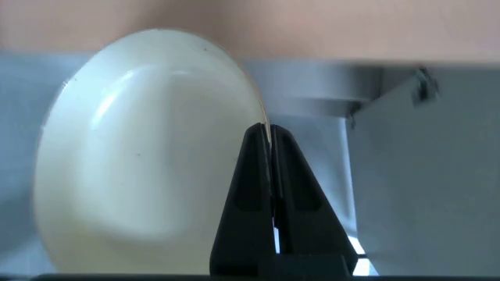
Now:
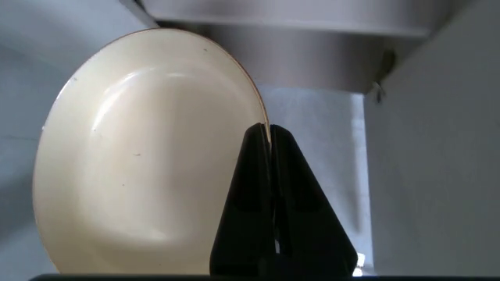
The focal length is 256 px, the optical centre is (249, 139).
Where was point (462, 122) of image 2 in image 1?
[376, 163]
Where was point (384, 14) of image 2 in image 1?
[343, 90]
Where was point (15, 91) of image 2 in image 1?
hidden
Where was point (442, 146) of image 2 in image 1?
[372, 172]
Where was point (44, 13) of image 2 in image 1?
hidden
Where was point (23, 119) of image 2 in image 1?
hidden
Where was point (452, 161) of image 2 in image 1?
[375, 181]
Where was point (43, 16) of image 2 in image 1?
hidden
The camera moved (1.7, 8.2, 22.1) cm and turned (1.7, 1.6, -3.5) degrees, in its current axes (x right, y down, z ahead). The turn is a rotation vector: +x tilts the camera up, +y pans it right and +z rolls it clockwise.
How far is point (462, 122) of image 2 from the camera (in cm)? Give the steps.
Match in image 1: (376, 163)
Lens distortion: small
Without the rotation = (376, 163) rotated by (-1.7, -1.6, 3.5) degrees = (366, 178)
Parallax in x = 366 − 462 = -96 px
Pixels from centre = 366 − 249 = 117 px
Depth = (focal length × move right − pixels from centre × move ahead) / parallax = (256 × 1.7 − 117 × 22.1) / (-96) = (435.2 − 2585.7) / (-96) = -2150.5 / (-96) = 22.4 cm
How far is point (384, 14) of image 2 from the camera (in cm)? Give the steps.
Match in image 1: (343, 90)
Lens distortion: small
Without the rotation = (343, 90) rotated by (-1.7, -1.6, 3.5) degrees = (337, 104)
Parallax in y = 104 − 14 = 90 px
Pixels from centre = 104 − 139 = -35 px
Depth = (focal length × move down − pixels from centre × move ahead) / parallax = (256 × 8.2 − (-35) × 22.1) / 90 = (2099.2 − (-773.5)) / 90 = 2872.7 / 90 = 31.9 cm
